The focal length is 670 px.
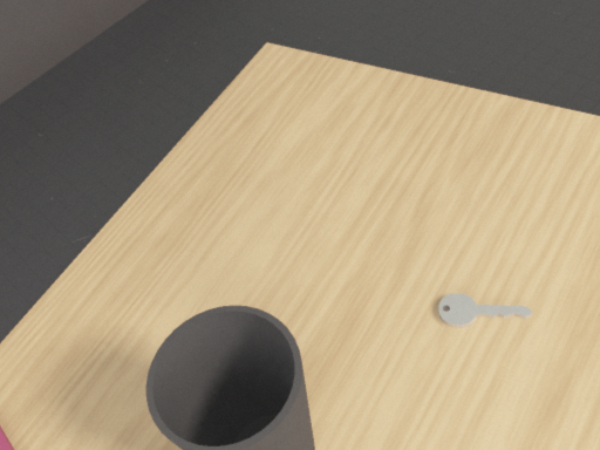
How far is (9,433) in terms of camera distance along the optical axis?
0.369 meters

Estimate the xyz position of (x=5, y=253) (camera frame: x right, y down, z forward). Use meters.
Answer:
(-0.209, 0.020, 0.460)

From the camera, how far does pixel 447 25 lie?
52.5 cm

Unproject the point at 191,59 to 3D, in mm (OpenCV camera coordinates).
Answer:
(-92, -140, 562)

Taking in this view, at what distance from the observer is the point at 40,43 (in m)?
0.682

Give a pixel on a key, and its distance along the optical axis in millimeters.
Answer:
(470, 311), 363 millimeters

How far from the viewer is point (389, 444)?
1.080 ft

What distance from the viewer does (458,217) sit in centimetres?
40.8

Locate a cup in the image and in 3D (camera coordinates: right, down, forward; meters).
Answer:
(236,399), at (-0.032, 0.086, 0.327)

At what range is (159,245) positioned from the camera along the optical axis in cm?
43.7

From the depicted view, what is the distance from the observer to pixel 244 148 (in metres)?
0.480

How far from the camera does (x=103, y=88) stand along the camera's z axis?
0.560m
